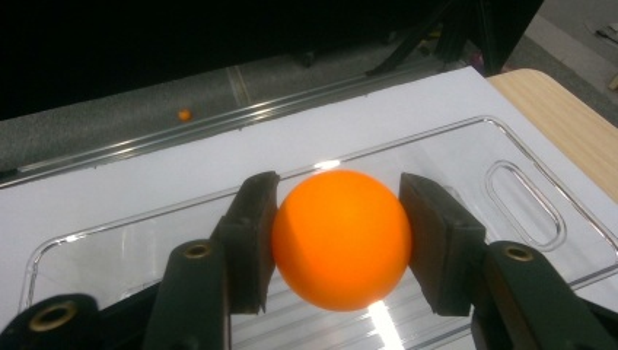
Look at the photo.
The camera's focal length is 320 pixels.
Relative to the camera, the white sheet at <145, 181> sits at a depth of 0.257 metres.
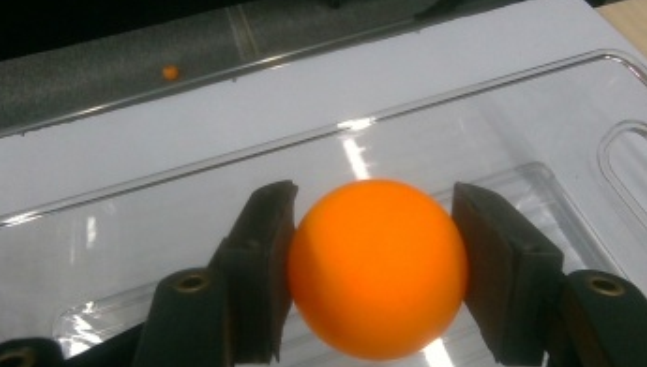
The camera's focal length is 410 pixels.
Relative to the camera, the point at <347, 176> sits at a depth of 0.212 metres.
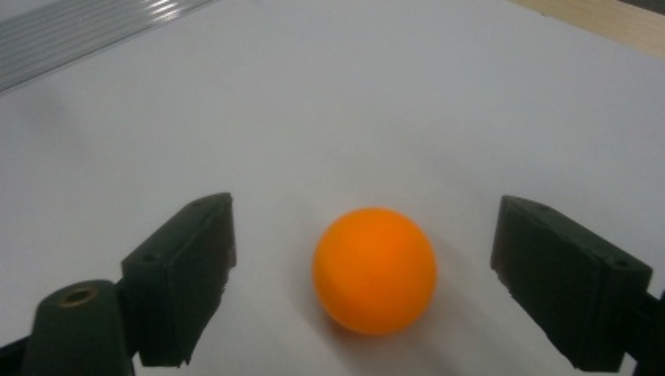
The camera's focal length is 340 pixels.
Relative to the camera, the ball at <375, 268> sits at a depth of 0.100 metres.
